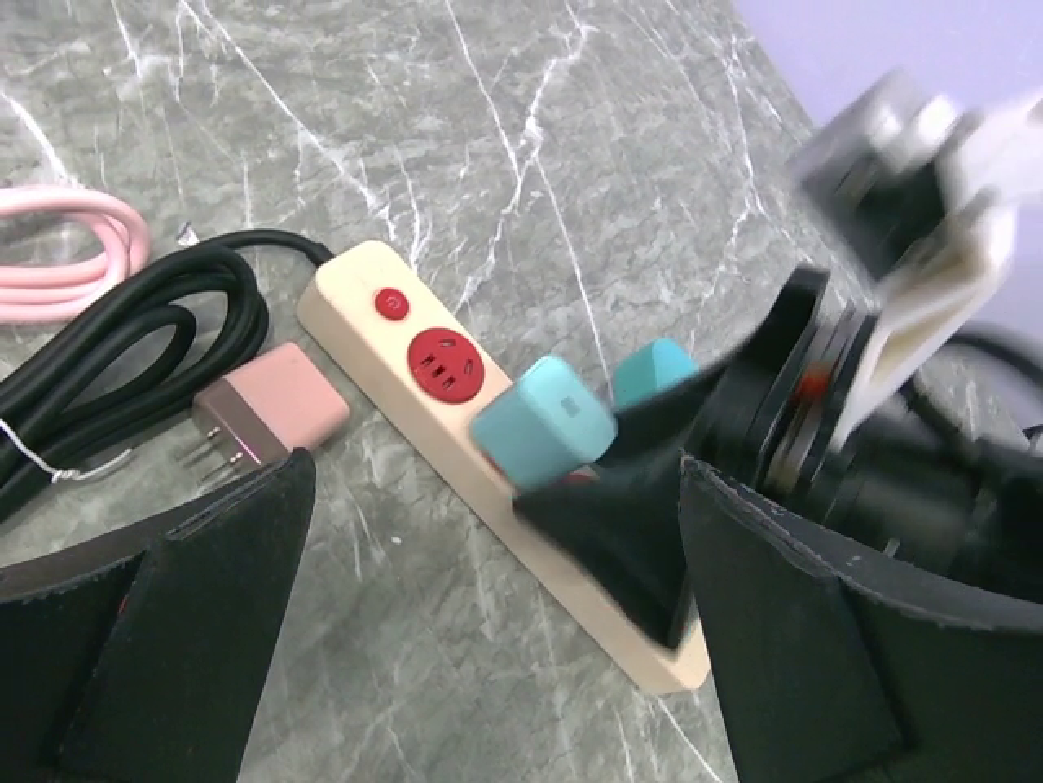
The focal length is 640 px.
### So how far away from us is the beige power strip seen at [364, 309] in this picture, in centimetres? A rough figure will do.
The beige power strip seen at [364, 309] sits about 27 centimetres away.

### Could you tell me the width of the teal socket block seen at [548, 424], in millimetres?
I'd estimate 51 millimetres.

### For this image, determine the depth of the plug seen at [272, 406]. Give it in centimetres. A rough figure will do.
Estimated at 24 centimetres.

